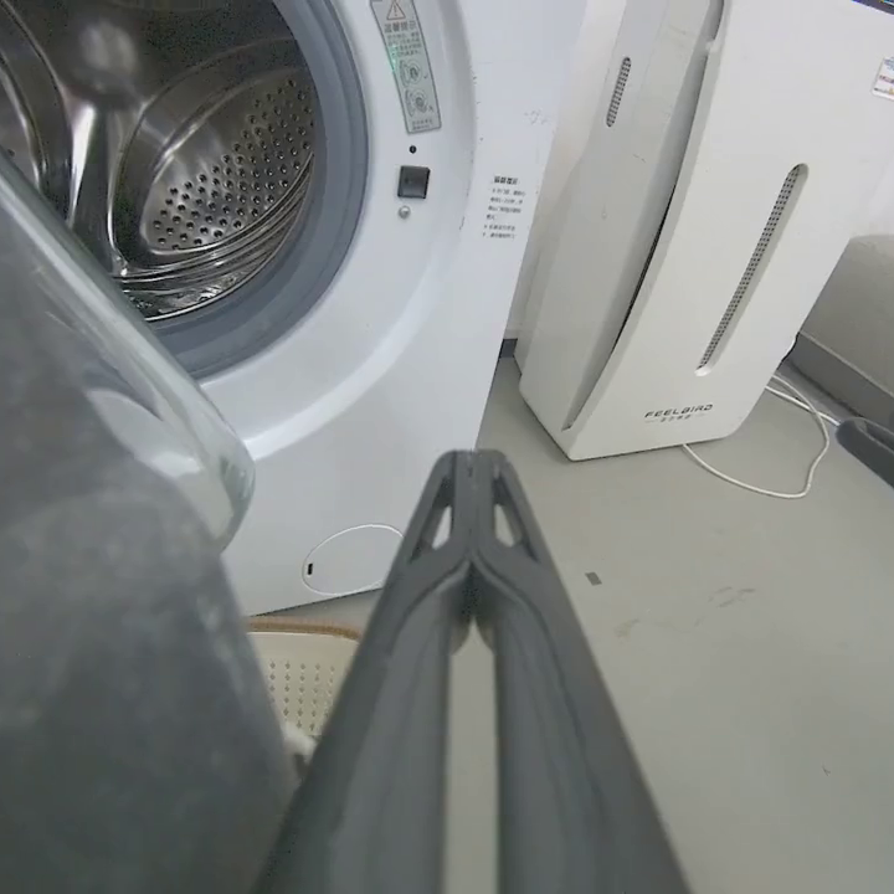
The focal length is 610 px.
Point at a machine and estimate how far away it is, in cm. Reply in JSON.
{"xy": [748, 126], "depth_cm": 68.0}
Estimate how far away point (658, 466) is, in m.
1.026
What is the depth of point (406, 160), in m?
0.424
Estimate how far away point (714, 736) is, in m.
0.661
